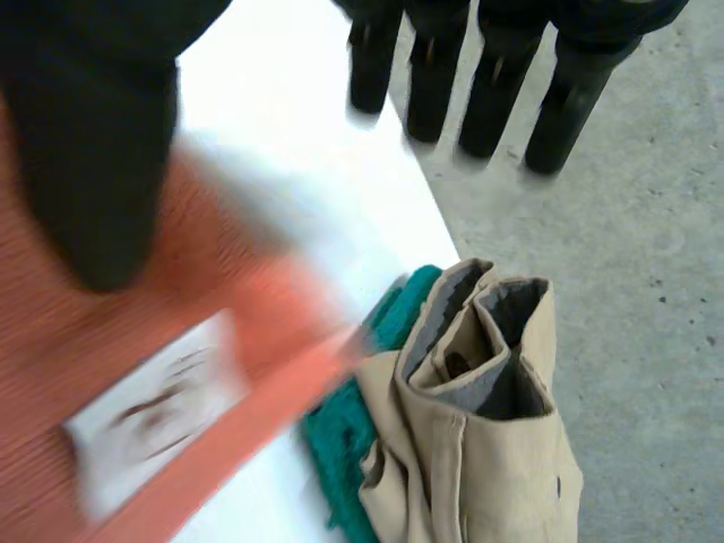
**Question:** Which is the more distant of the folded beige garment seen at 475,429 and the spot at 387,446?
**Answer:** The spot at 387,446.

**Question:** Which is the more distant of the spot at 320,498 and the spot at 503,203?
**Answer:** The spot at 503,203.

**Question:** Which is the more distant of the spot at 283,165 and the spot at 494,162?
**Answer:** The spot at 494,162.

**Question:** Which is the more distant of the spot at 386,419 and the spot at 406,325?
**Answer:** The spot at 406,325.

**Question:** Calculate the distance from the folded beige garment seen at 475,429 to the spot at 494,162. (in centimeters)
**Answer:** 45.7 cm.

